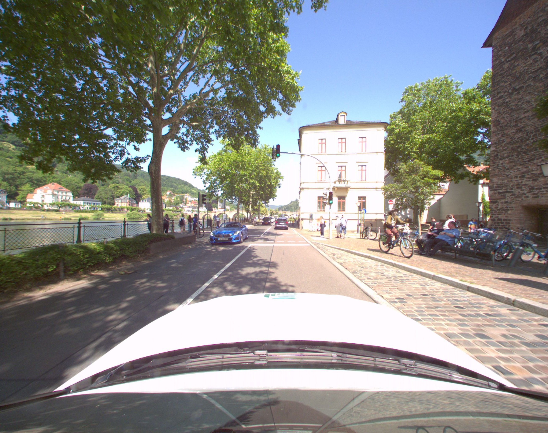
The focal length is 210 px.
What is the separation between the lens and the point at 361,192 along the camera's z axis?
2736 cm

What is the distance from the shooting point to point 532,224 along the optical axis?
1271cm

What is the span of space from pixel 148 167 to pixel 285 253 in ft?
26.4

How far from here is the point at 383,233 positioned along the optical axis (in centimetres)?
792

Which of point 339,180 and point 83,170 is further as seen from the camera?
point 339,180

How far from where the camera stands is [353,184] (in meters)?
27.6

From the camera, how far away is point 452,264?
5.95 metres

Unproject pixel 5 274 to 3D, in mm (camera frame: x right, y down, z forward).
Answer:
(-5361, 1148, 4036)

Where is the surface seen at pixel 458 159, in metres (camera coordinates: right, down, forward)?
(27.22, -8.34, 30.89)

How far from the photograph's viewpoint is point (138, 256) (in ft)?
25.6

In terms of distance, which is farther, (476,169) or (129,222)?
(476,169)

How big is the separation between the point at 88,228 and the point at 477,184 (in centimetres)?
4787

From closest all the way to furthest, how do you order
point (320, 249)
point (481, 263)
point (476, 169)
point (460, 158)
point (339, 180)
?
point (481, 263)
point (320, 249)
point (339, 180)
point (460, 158)
point (476, 169)

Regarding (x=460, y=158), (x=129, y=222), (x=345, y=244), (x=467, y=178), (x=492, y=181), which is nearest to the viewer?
(x=345, y=244)

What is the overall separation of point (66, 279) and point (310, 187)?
84.6 feet

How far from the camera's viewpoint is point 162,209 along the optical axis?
10881mm

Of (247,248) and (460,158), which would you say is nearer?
(247,248)

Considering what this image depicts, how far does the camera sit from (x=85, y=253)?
5.66 m

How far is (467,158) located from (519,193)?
22831 mm

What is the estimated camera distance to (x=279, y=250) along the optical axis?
9.65 m

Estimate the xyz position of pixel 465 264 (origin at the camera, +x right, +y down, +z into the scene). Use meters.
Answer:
(5.44, 1.41, 5.95)

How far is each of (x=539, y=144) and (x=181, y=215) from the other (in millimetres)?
19669

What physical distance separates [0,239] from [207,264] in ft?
23.5
